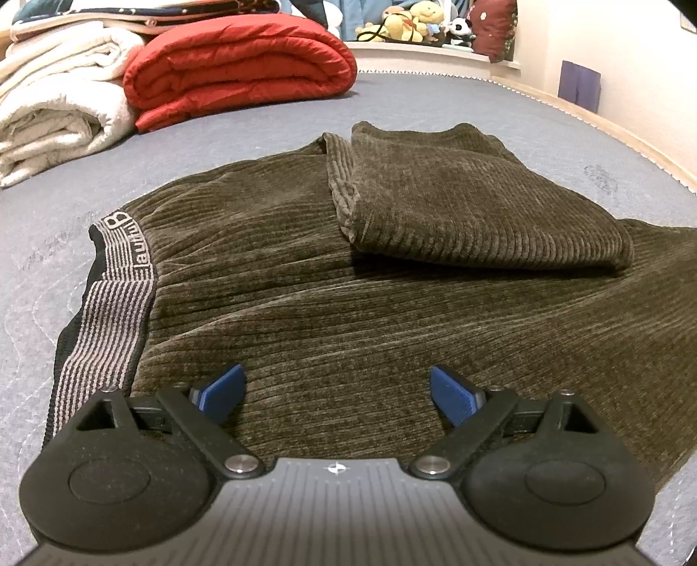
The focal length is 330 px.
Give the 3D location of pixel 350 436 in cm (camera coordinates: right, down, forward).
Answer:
(0.4, 6.1, 12.5)

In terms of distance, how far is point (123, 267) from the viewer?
0.18 meters

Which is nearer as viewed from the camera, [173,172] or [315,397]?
[315,397]

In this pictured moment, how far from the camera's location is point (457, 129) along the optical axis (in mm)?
390

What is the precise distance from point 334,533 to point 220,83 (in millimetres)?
811

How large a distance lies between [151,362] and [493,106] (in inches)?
35.99

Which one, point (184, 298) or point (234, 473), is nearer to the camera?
point (234, 473)

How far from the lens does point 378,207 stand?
7.14 inches

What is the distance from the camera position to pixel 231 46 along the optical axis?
1.706 ft

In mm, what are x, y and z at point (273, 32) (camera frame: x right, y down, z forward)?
(-145, -553, 519)

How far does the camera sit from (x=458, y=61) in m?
1.08

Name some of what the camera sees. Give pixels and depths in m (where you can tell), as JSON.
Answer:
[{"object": "folded red quilt", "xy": [235, 65], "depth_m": 0.566}, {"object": "grey mattress", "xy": [261, 126], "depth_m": 0.509}, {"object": "white blanket", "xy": [52, 112]}, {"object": "striped grey waistband", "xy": [117, 279], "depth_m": 0.162}]

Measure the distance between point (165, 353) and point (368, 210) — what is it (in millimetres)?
132

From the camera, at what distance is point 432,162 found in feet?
0.86

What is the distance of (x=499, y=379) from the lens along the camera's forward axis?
0.14 m

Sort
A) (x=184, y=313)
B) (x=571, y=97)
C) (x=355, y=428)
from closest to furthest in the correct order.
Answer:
1. (x=355, y=428)
2. (x=184, y=313)
3. (x=571, y=97)

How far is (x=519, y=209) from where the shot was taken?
0.21 meters

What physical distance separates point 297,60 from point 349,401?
738 millimetres
